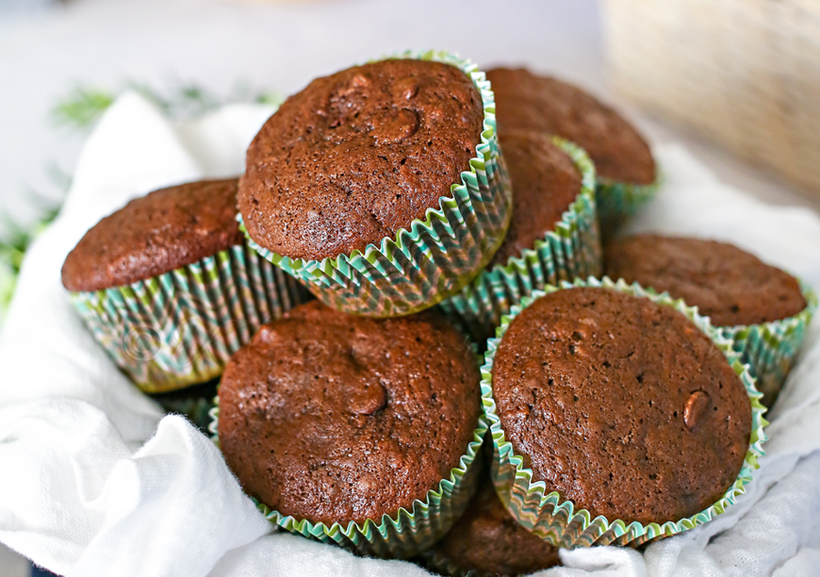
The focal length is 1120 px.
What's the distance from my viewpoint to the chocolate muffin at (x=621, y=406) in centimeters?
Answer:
27.2
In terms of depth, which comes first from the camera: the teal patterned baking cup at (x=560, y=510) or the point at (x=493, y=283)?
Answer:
teal patterned baking cup at (x=560, y=510)
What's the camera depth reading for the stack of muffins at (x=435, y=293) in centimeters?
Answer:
29.5
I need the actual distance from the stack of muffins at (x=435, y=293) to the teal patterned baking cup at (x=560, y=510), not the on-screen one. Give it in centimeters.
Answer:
6.6
